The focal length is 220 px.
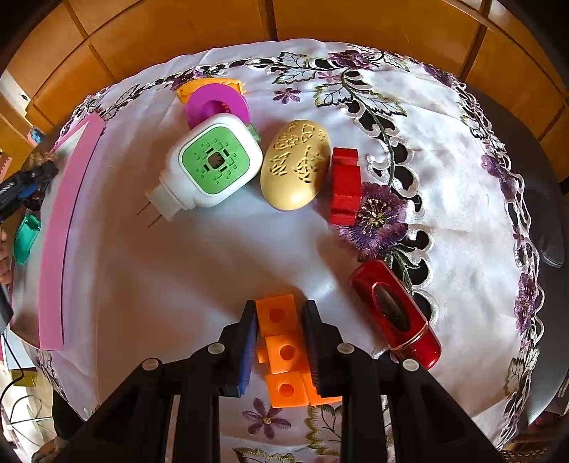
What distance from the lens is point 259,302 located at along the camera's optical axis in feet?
0.377

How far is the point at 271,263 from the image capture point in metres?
0.134

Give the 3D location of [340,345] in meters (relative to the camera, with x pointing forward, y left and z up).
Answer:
(0.078, -0.024, -0.038)

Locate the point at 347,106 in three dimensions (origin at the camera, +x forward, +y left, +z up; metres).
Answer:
(0.169, -0.065, 0.135)

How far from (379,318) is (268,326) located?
0.059 m

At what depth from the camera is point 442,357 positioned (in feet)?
0.340

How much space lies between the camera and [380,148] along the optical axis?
0.154 meters

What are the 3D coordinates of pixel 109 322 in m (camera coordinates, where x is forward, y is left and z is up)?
(0.129, 0.137, -0.059)

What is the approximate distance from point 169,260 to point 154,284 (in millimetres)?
21

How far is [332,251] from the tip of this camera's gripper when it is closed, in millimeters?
47

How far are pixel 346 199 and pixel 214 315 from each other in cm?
10.4

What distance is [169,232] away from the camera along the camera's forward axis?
0.480 ft

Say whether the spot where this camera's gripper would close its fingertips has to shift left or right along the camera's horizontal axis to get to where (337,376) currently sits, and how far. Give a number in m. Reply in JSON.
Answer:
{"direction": "right", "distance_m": 0.019}

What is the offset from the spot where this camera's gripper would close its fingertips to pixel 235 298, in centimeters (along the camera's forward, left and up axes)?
(0.1, 2.8, 0.6)

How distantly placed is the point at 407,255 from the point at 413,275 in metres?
0.014

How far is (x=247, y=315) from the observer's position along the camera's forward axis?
105 mm

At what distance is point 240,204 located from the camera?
148mm

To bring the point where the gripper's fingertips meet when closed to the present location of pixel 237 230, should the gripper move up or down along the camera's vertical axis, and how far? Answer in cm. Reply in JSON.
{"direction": "up", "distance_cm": 4.9}

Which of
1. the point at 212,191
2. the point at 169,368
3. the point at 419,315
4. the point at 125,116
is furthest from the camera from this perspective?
the point at 125,116

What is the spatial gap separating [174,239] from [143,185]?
69 millimetres

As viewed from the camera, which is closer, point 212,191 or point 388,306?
point 388,306

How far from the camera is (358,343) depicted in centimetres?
11.5

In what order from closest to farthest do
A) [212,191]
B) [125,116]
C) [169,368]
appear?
[169,368]
[212,191]
[125,116]

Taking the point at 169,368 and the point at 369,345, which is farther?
the point at 369,345

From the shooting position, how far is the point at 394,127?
6.26 inches

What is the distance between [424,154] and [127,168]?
28.0 centimetres

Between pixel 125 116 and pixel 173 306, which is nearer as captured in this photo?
pixel 173 306
